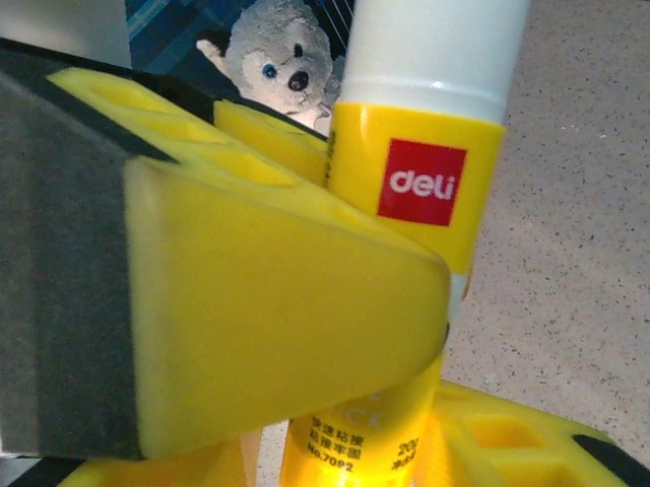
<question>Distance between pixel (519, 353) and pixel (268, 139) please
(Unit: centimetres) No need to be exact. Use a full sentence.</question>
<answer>Pixel (519, 353) and pixel (268, 139) are 32 centimetres apart.</answer>
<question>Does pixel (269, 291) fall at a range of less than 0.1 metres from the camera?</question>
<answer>yes</answer>
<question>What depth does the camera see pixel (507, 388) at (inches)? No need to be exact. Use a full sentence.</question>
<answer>The depth of pixel (507, 388) is 13 inches.</answer>
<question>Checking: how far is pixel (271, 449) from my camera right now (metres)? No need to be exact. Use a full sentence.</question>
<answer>The z-distance from the camera to pixel (271, 449) is 0.39 metres.</answer>
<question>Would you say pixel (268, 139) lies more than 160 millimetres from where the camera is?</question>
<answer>no</answer>
